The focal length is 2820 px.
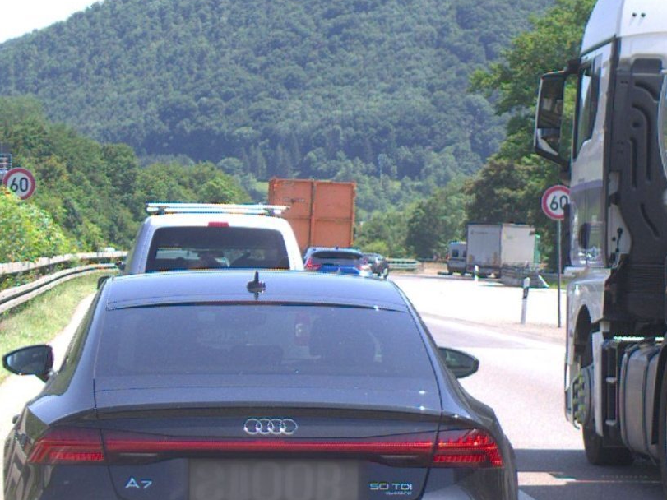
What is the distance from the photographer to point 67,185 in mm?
61377

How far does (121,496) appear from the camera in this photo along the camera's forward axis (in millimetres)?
9287

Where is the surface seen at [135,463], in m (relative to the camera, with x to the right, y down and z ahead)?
(-0.66, 0.70, 9.32)

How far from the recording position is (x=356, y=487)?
929 cm

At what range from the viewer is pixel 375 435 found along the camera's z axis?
30.4 ft

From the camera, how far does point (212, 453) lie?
9325 mm

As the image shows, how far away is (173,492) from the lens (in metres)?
9.37

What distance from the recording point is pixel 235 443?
30.3 ft

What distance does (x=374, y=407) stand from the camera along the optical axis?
30.6 feet

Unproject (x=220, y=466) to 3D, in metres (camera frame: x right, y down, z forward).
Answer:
(-0.37, 0.70, 9.20)

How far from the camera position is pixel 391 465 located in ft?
30.5
